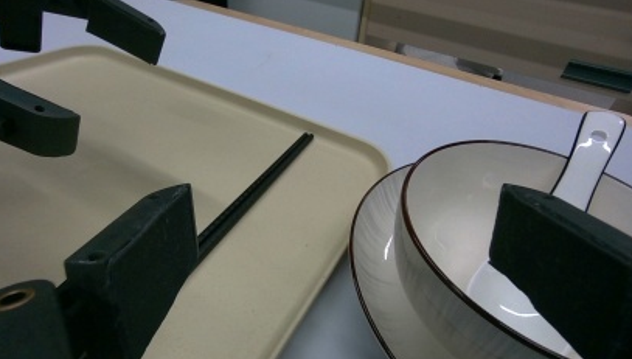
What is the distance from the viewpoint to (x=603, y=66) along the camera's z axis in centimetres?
111.0

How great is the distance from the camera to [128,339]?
0.201 feet

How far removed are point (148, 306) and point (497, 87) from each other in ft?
1.644

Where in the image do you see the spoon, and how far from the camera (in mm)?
(589, 167), 155 mm

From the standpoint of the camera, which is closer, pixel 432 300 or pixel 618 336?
pixel 618 336

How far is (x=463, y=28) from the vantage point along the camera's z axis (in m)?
1.281

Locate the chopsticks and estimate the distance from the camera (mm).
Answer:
(256, 190), 225 mm

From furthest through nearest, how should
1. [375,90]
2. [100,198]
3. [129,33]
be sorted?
[375,90] > [100,198] > [129,33]

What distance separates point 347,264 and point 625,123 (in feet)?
0.503

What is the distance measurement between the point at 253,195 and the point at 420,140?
0.527 ft

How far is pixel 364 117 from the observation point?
0.324 m

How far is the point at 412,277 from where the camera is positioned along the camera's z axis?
123 mm

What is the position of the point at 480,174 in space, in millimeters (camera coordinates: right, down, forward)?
(84, -2, 173)

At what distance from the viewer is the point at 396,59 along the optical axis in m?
0.506

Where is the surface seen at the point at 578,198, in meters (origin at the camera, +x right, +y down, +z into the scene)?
(0.118, 0.008, 0.151)

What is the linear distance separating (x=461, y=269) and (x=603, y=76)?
4.458 feet

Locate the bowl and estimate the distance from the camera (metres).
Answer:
[451, 247], 0.171 metres

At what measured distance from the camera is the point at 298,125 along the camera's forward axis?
0.291m

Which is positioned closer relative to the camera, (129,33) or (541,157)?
(541,157)

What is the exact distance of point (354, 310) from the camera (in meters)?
0.170
